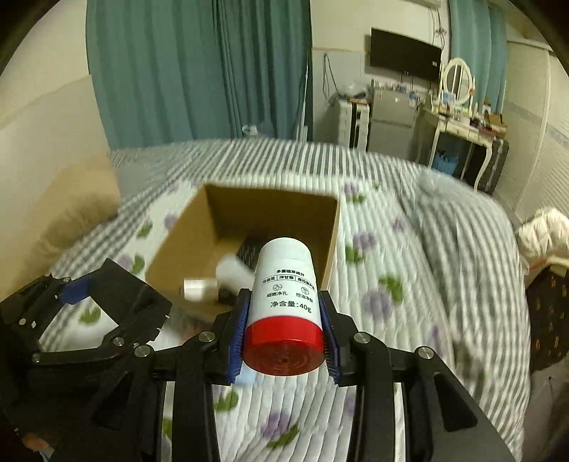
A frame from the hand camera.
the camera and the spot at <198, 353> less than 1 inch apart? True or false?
False
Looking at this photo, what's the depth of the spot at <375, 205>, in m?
0.422 meters
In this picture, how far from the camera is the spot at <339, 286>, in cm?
32.0 centimeters
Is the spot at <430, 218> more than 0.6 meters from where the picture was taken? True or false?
False
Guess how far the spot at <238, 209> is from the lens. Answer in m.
0.370 meters
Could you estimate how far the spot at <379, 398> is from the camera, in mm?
45 millimeters
